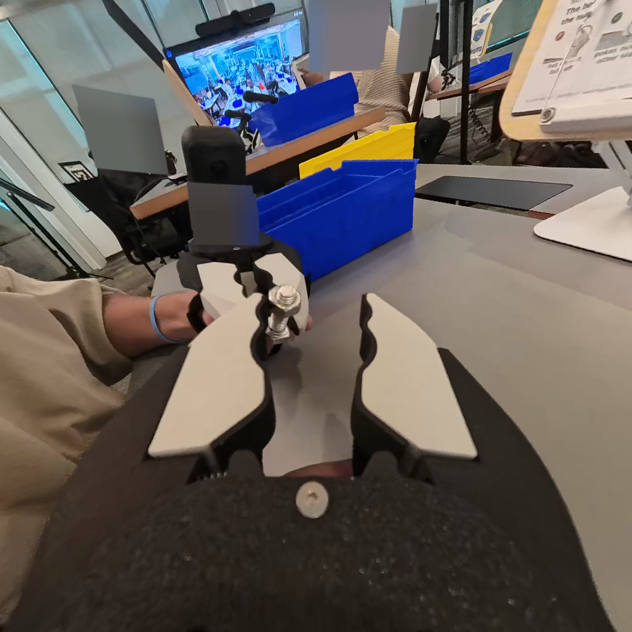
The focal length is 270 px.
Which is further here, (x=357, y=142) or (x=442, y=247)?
(x=357, y=142)

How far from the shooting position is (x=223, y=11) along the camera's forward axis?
3.557 metres

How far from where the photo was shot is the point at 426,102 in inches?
146.34

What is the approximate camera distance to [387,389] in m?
0.076

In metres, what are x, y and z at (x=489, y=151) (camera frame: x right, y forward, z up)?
(1.569, 2.396, 1.489)

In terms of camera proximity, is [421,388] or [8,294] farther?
[8,294]

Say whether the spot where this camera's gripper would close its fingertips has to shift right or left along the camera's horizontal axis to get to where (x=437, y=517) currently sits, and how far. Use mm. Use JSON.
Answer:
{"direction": "right", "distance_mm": 22}

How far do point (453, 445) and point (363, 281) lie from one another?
319 millimetres

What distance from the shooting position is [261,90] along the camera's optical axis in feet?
10.472

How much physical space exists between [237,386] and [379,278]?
0.316 metres

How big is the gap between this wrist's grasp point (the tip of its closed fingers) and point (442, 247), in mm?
309

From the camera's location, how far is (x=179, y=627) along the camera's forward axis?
36mm

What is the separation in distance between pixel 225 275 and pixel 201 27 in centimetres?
396.1

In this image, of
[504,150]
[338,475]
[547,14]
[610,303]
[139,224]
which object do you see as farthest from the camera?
[504,150]

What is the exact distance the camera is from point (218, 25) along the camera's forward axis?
2.725 m

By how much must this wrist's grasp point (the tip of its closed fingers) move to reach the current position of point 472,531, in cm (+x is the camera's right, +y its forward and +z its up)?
(2.7, -9.8, -4.6)

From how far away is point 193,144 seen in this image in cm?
19.0

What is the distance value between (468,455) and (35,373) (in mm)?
368

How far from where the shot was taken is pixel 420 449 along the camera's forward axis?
0.061 m

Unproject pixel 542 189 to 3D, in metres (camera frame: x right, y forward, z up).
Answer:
(0.358, 0.418, 0.200)

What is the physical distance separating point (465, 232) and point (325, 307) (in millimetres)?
238

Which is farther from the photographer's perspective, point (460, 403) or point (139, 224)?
point (139, 224)

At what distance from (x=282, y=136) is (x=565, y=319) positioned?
2.747 ft

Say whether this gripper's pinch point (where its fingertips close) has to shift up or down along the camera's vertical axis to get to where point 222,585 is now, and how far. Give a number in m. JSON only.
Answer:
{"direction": "down", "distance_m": 0.050}

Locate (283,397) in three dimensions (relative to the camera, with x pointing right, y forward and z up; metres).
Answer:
(-0.031, 0.255, -0.079)

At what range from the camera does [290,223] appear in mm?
337

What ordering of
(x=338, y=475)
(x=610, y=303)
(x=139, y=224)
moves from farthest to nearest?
(x=139, y=224), (x=610, y=303), (x=338, y=475)
